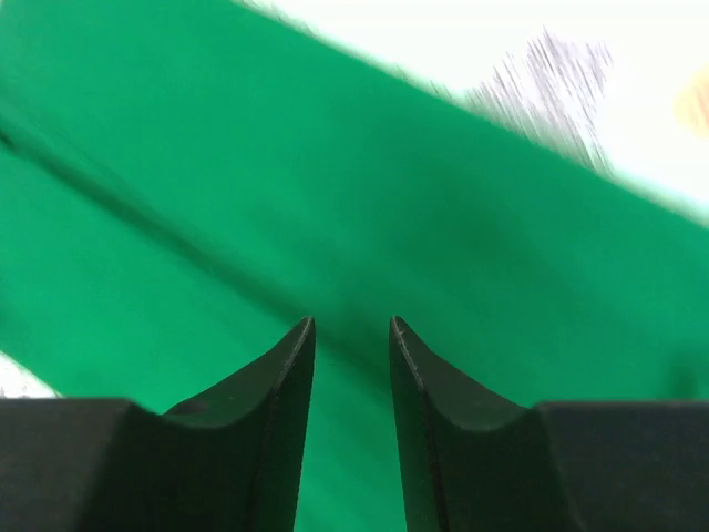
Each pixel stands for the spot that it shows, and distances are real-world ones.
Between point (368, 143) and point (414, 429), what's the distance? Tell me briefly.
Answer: Roughly 131 millimetres in a straight line.
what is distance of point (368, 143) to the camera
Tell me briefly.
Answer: It's roughly 185 millimetres from the lens.
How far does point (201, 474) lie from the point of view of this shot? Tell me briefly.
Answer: Its depth is about 51 millimetres.
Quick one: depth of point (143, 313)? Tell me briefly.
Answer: I'd say 226 millimetres.
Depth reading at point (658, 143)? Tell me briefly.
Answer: About 157 millimetres.
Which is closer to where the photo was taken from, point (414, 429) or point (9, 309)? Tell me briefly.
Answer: Point (414, 429).
